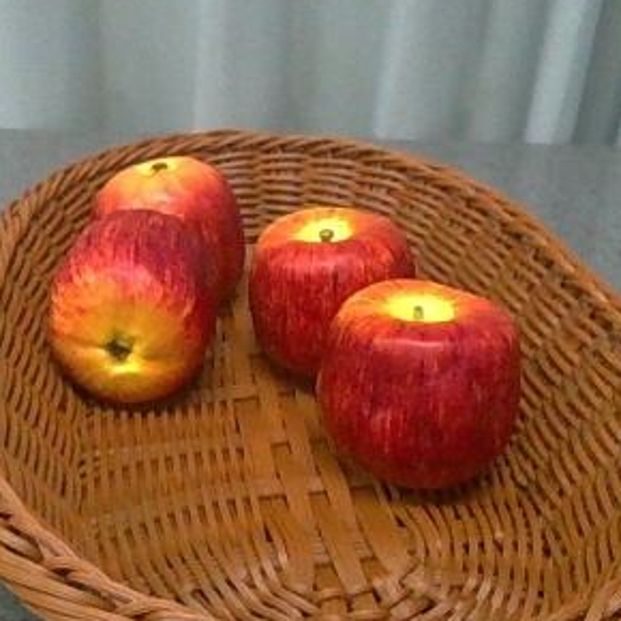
* **measured depth of the red apple at pixel [131, 292] (cm):** 31
* **the red apple at pixel [131, 292] physical width (cm):** 6
